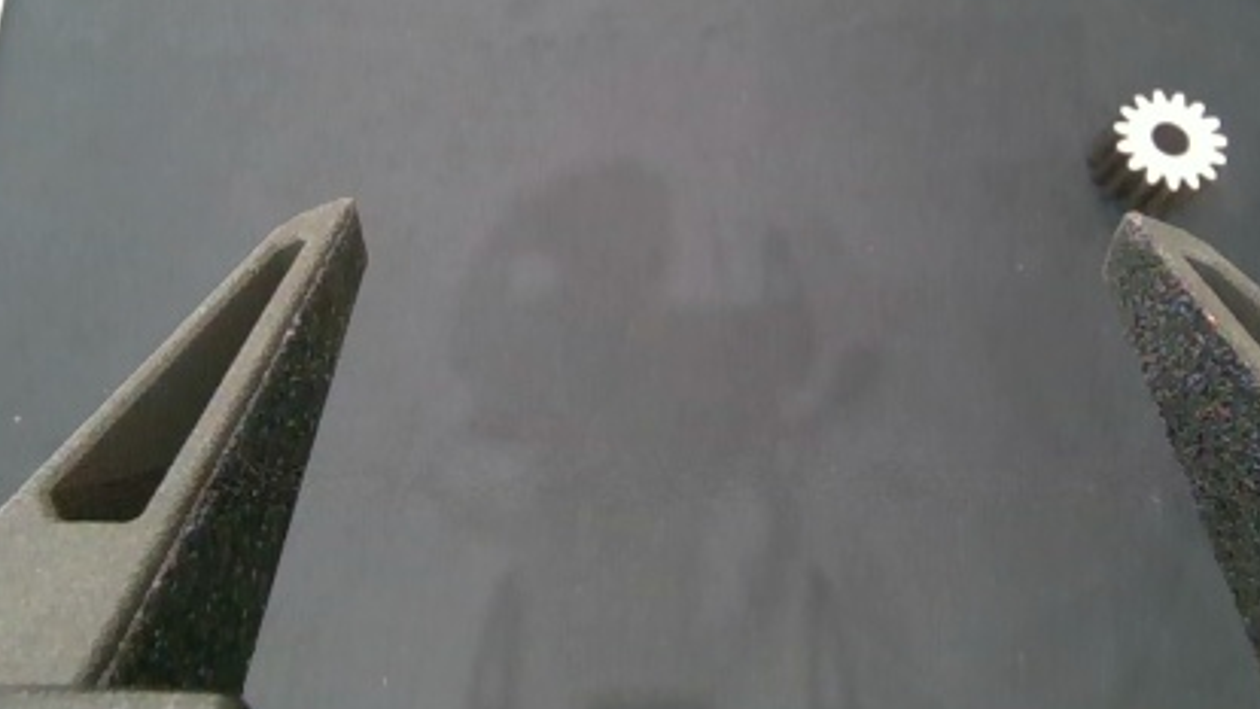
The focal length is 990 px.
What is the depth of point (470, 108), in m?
0.41
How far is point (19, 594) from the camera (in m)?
0.07
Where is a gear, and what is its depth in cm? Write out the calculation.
Location: (1158, 159)
Opposite edges: (1124, 199), (1200, 104)
Size in the image = √((1200 − 1124)² + (199 − 104)²) = 122 px
Actual size ≈ 4.5 cm
Depth = focal length × actual size ÷ size in the image = 990 × 4.5 ÷ 122 = 36.5 cm
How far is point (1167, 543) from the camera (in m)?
0.35
